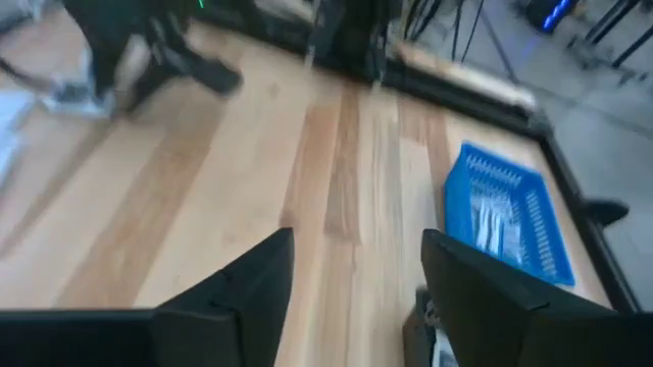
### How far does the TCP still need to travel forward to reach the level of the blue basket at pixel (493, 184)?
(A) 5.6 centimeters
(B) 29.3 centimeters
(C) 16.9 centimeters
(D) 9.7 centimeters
(B)

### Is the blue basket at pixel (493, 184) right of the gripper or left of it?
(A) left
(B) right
(B)

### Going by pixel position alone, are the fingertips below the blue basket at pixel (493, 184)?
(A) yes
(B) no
(A)

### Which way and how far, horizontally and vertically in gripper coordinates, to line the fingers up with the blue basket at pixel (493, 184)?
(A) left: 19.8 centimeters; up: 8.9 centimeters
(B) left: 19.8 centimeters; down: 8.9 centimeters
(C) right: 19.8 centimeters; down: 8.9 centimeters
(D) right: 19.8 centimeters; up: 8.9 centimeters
(C)

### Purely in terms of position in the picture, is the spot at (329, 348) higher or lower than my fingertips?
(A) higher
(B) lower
(B)

